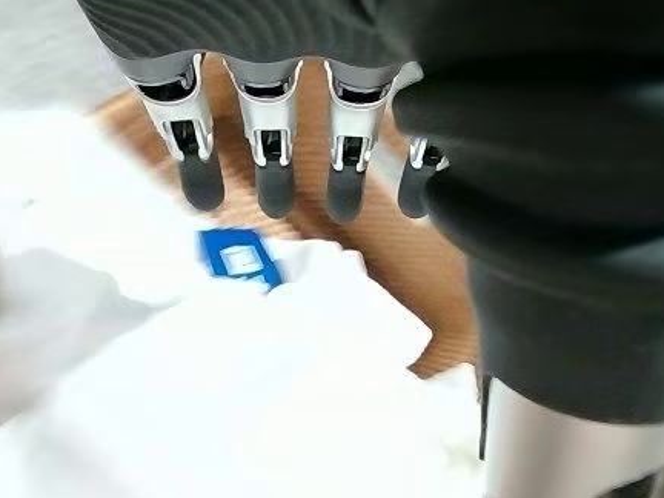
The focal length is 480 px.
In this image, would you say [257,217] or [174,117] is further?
[257,217]

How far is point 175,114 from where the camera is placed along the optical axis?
0.137m

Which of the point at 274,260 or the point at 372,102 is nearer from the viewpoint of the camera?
the point at 372,102

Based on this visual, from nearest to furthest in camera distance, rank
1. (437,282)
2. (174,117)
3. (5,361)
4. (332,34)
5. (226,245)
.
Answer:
(332,34) < (174,117) < (5,361) < (226,245) < (437,282)

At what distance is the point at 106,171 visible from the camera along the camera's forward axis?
200 millimetres

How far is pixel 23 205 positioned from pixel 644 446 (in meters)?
0.192

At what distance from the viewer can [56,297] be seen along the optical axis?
0.565ft

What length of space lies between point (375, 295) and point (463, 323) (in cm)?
11.4

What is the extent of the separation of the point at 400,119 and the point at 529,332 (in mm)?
33

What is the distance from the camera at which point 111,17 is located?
0.086 metres

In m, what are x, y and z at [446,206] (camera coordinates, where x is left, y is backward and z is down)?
(-0.015, -0.066, -0.005)

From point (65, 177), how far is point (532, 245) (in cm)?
18.0

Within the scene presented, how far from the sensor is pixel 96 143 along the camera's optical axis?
0.201m

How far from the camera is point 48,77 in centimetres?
45.9

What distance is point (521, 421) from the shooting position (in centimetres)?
6.9

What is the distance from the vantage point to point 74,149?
0.626ft

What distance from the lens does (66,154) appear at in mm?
186

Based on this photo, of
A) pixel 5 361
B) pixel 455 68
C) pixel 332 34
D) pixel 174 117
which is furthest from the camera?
pixel 5 361

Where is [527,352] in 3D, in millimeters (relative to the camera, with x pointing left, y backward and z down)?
(-25, -63, 14)

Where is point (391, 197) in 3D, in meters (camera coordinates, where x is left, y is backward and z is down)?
(-0.042, -0.360, -0.036)

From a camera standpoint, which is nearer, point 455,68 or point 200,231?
point 455,68

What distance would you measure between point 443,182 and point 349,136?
9.5cm

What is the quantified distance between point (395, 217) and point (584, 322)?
1.026ft
